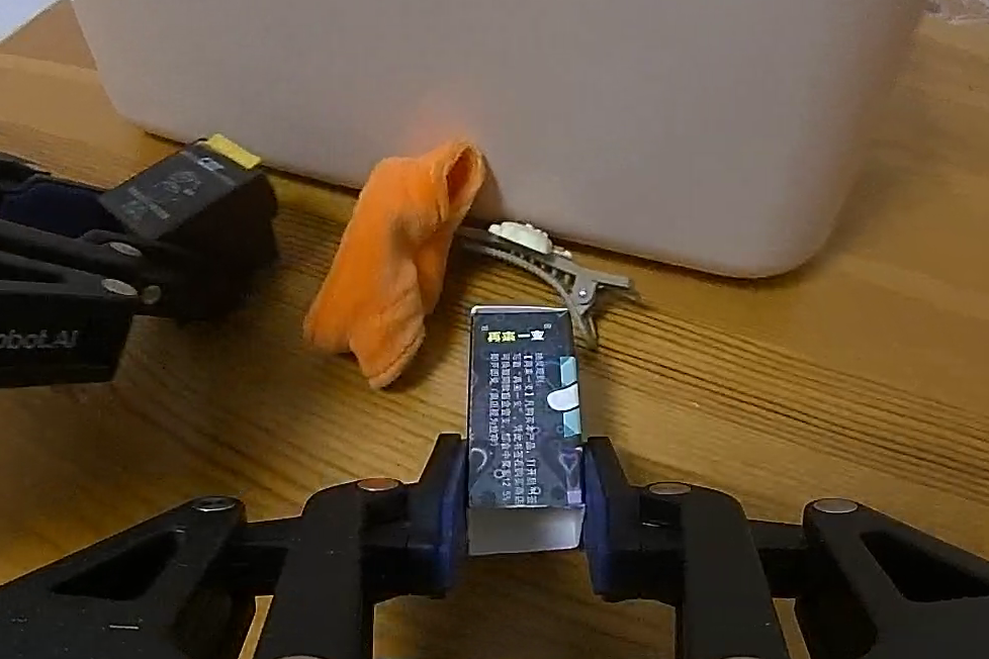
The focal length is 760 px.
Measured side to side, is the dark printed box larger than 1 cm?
yes

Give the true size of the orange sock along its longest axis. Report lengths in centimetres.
6.3

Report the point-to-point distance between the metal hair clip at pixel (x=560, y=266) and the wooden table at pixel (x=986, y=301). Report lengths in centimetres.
14.9

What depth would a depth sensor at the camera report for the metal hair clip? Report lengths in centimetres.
21.1

